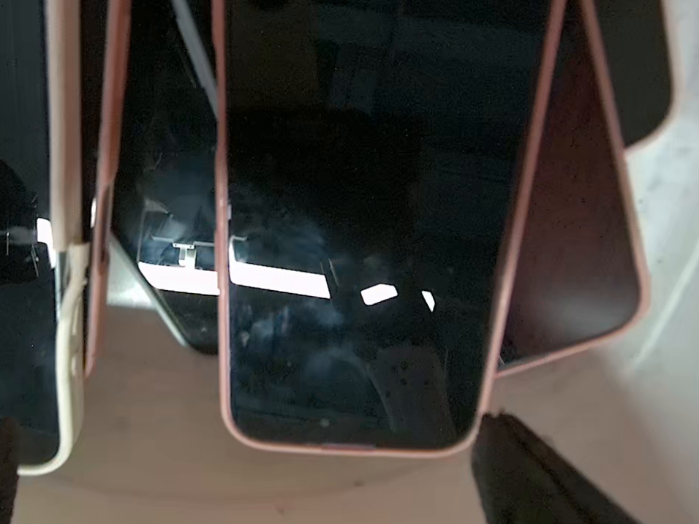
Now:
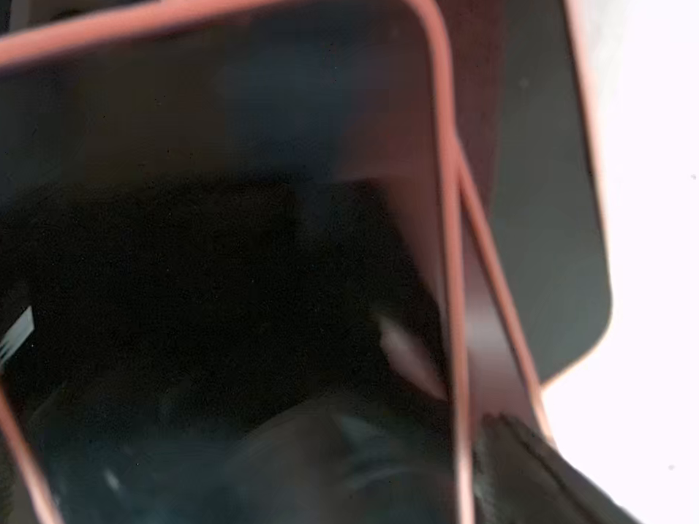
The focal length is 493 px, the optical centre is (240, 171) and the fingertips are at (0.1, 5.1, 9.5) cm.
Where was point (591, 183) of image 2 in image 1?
out of view
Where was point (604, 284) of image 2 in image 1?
[667, 70]
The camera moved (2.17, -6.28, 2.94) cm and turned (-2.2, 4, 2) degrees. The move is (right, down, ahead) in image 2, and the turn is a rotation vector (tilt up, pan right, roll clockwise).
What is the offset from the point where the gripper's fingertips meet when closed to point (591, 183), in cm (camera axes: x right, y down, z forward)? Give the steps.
In image 1: out of view, so can't triangulate
Depth by eye ≈ 11.7 cm
Right of the camera = (x - centre x) × depth / focal length = (591 - 240) × 11.7 / 493 = 8.3 cm
Down from the camera = (y - centre y) × depth / focal length = (183 - 171) × 11.7 / 493 = 0.3 cm
From the fingertips = (right, down, depth) - fingertips = (8.3, 0.3, 11.7) - (0.1, 5.1, 9.5) = (8.2, -4.8, 2.2) cm
Between the fingers? no
